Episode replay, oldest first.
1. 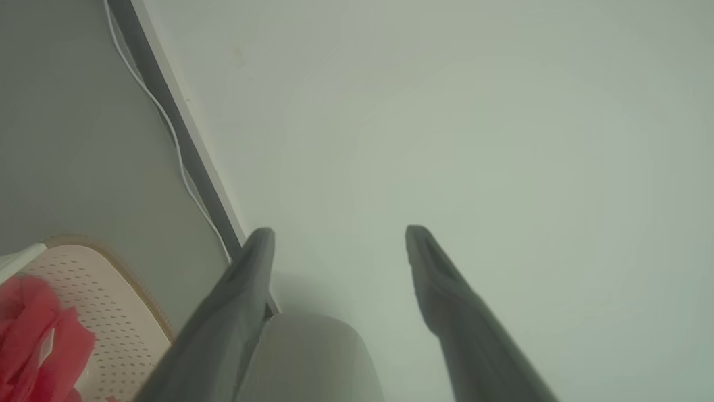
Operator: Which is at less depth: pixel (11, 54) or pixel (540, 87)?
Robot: Pixel (11, 54).
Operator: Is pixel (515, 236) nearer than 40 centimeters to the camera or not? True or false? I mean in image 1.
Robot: False.
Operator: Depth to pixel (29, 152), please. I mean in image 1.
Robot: 42.4 centimeters.
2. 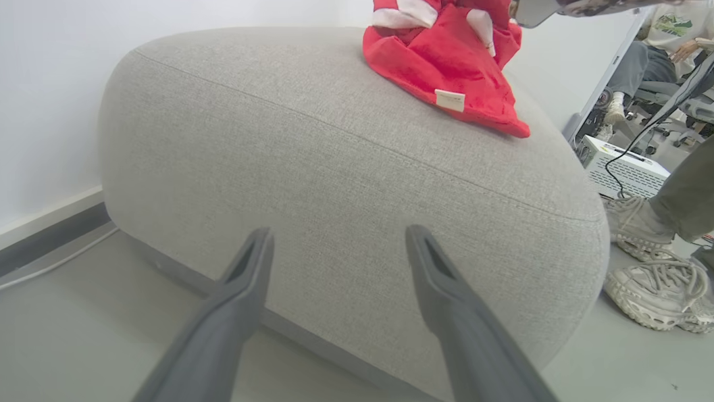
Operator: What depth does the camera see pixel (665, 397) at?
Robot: 53.7 centimeters.
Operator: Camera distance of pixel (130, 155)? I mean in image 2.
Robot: 31.8 centimeters.
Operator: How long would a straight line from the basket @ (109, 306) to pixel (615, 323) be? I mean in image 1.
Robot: 104.8 centimeters.
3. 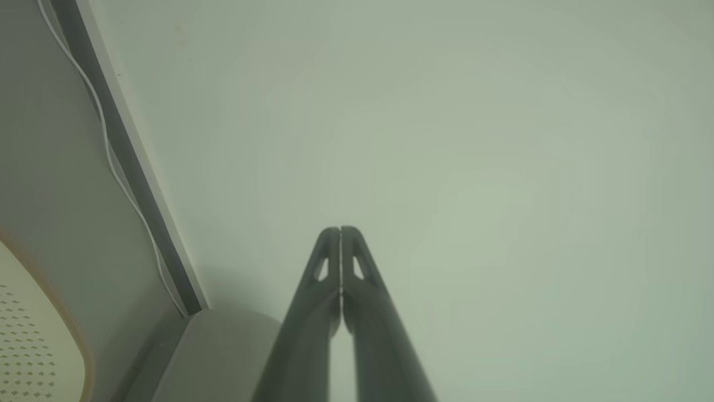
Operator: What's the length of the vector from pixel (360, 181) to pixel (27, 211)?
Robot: 57.0 centimeters.
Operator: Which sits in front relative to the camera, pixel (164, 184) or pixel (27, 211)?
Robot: Pixel (27, 211).
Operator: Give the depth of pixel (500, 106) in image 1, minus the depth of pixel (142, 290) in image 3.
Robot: -13.1 centimeters.
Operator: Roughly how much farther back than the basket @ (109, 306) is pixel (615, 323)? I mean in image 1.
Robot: 39.5 centimeters.
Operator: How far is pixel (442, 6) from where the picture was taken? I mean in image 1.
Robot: 53.7 centimeters.
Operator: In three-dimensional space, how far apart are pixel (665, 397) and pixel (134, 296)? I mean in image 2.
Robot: 90.2 centimeters.
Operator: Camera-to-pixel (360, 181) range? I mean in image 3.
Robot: 70.3 centimeters.
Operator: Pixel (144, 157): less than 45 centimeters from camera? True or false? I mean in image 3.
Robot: False.
